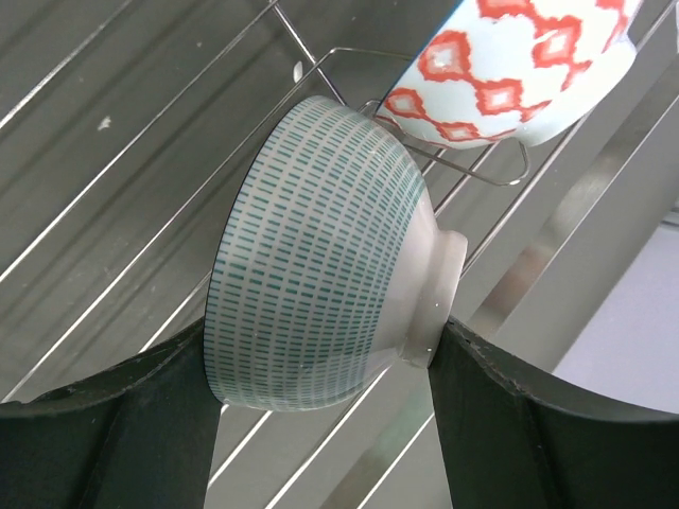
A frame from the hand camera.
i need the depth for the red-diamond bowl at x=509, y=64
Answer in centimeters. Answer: Roughly 12.3 centimeters
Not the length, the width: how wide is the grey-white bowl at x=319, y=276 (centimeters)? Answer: Roughly 6.7 centimeters
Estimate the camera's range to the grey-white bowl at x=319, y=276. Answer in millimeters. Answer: Roughly 105 millimeters
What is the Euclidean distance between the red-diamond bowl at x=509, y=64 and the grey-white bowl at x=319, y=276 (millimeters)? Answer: Roughly 86 millimeters
